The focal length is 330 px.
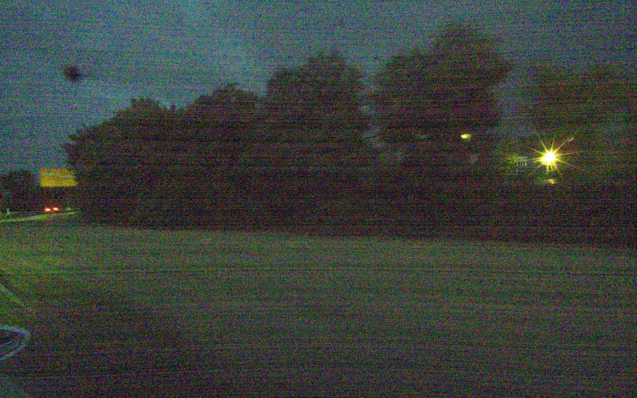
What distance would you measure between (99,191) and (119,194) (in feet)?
18.6

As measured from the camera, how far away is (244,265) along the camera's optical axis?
7.93m

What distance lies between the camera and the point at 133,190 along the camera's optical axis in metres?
28.6

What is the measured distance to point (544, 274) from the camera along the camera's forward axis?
7050 millimetres

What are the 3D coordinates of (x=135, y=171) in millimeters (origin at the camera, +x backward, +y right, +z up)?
(-28713, -16141, 2870)

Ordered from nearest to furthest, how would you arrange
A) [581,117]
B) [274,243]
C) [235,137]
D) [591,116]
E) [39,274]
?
[39,274] < [274,243] < [591,116] < [581,117] < [235,137]

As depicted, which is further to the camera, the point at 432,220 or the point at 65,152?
the point at 65,152

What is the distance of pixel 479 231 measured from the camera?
16.6 m

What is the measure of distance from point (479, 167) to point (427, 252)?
1118cm

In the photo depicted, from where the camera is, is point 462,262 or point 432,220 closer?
point 462,262

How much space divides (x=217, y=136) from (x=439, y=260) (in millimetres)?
22136

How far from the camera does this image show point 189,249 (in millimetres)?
11455

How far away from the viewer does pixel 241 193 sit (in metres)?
25.8

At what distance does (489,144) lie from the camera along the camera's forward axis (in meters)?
20.6

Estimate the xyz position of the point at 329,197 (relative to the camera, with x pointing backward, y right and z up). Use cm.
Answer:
(-2226, 74, 52)

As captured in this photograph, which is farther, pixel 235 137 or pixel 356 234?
pixel 235 137

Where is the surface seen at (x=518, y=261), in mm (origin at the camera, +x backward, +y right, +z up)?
(-8845, 5413, -1484)

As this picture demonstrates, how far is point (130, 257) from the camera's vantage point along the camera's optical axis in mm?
9657

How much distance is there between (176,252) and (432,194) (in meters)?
13.1

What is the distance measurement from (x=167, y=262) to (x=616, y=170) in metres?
16.6

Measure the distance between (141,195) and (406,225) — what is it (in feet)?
75.2

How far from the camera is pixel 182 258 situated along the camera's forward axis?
9.35 metres

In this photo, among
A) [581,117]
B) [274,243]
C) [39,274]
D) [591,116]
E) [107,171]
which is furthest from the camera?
[107,171]
